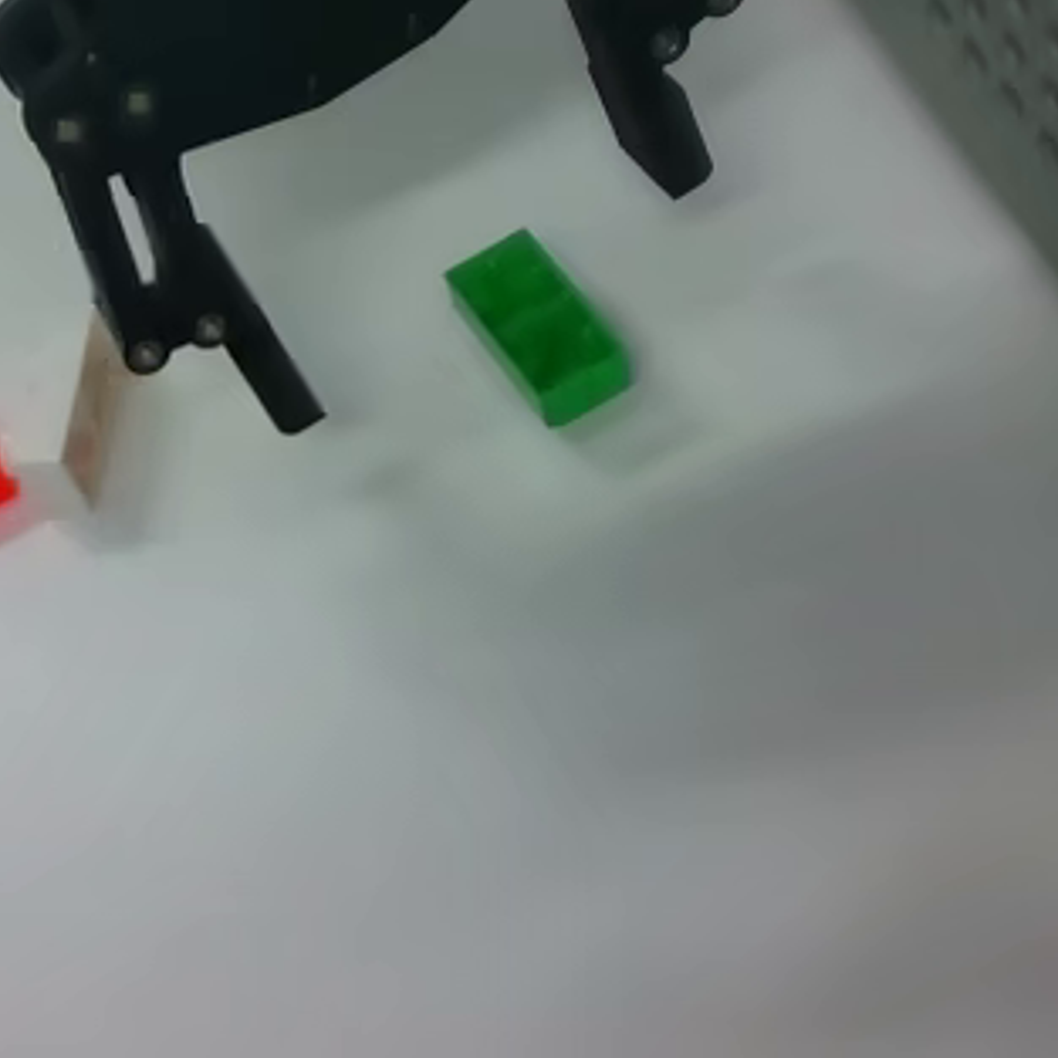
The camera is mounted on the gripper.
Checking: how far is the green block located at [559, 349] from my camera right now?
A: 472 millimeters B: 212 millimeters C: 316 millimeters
C
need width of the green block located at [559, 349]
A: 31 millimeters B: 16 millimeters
B
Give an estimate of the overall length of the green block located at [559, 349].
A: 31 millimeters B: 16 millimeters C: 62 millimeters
A
